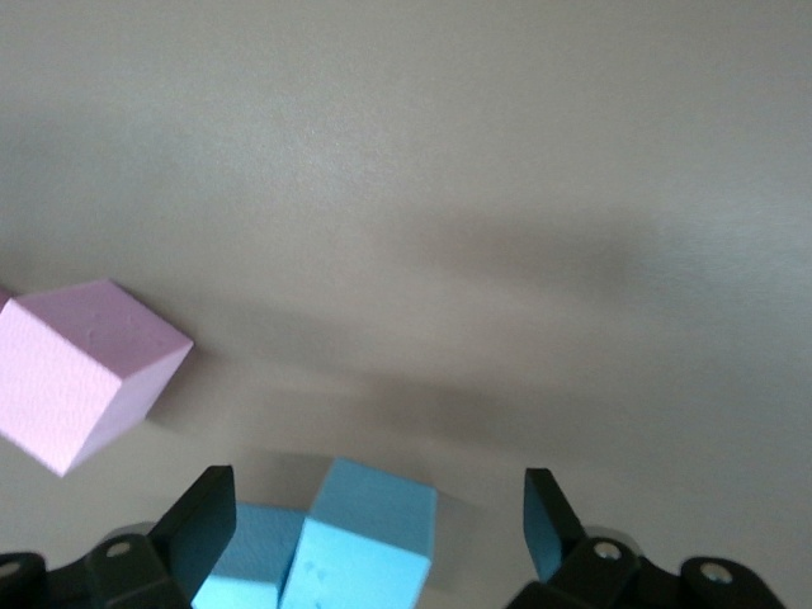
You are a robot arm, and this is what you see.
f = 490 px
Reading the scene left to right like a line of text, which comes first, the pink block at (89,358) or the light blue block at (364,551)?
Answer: The pink block.
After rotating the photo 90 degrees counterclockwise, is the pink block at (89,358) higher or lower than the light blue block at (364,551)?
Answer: Lower.
